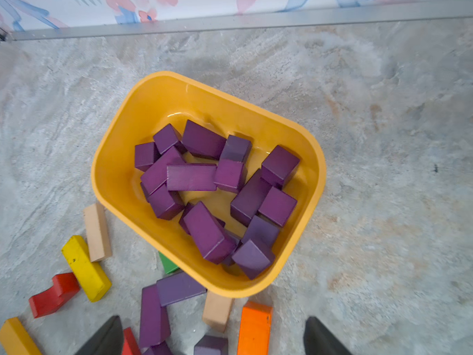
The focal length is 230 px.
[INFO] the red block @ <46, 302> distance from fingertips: 323 mm
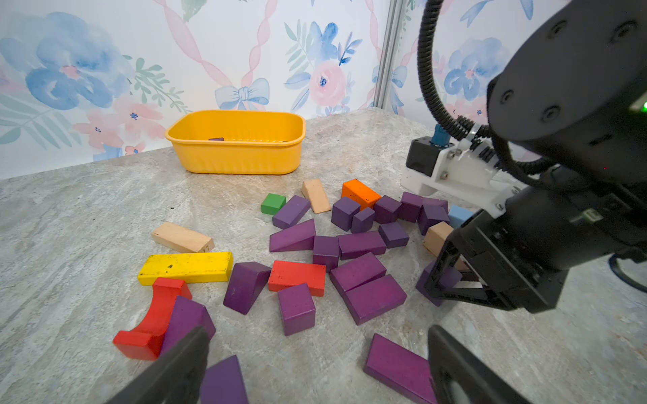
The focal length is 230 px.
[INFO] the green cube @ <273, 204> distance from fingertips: 256 mm
